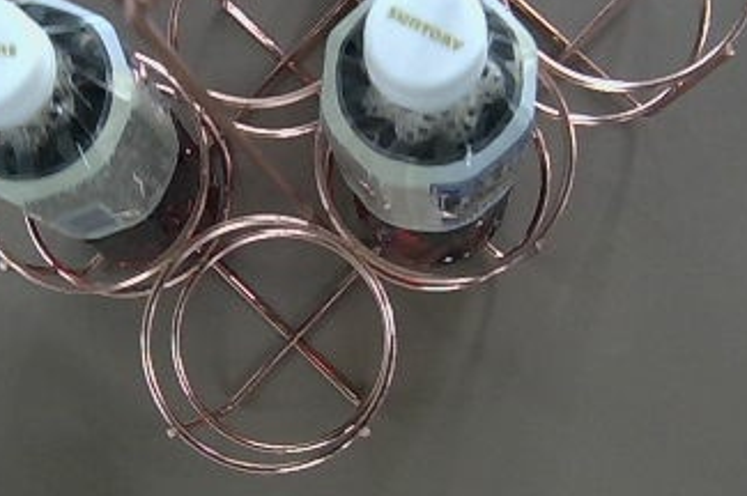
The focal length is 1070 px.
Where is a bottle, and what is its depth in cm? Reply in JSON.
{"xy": [428, 65], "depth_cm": 26.3}
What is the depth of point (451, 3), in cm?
26.4
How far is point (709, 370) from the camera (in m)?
0.450
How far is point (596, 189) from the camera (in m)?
0.462
